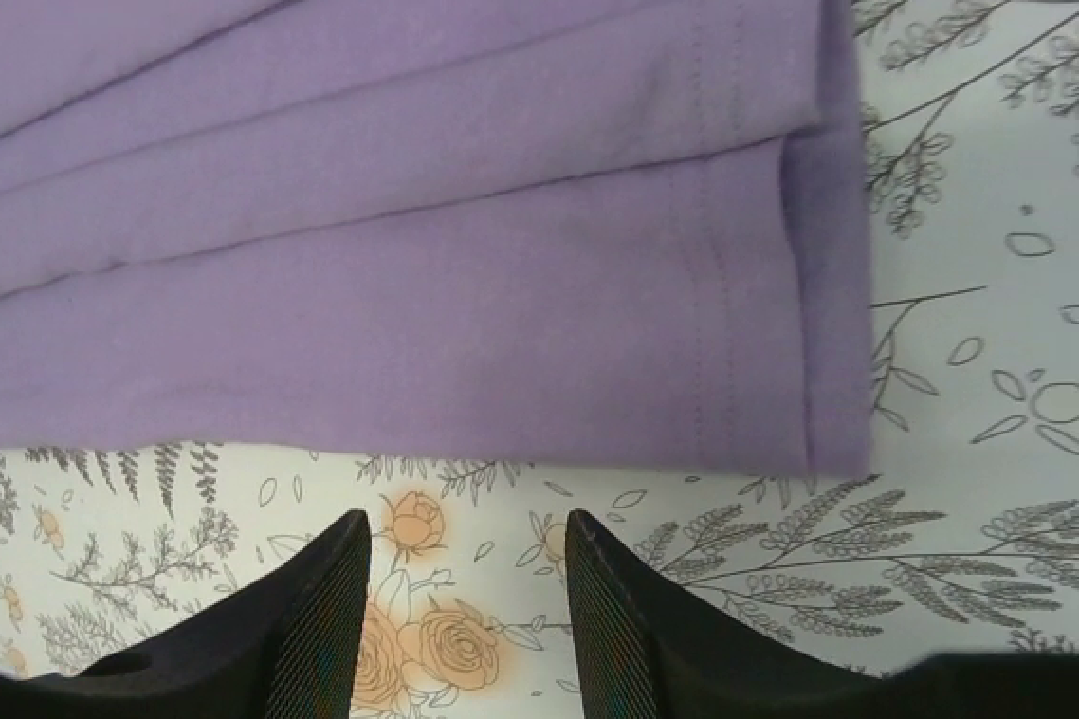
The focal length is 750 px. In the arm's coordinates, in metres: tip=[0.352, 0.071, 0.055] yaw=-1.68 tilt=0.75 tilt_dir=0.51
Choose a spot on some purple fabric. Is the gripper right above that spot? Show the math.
Purple fabric: at (567, 238)
Going straight down, the gripper lands at: (552, 464)
Gap right in the picture ≈ 0.006 m
Gap up in the picture ≈ 0.055 m
Picture right, in the arm's axes = (cos(yaw), sin(yaw)) = (cos(-1.68), sin(-1.68)) = (-0.109, -0.994)
Picture up, in the arm's axes = (-sin(yaw), cos(yaw)) = (0.994, -0.109)
Move = gap right × picture right + gap up × picture up = 0.006 × (-0.109, -0.994) + 0.055 × (0.994, -0.109) = (0.054, -0.012) m
New position = tip + move = (0.352, 0.071) + (0.054, -0.012) = (0.406, 0.059) m
Length of the move = √(0.054² + (-0.012)²) = 0.055 m
Lined up (within 0.02 m)? 0.055 ≥ 0.02, so no
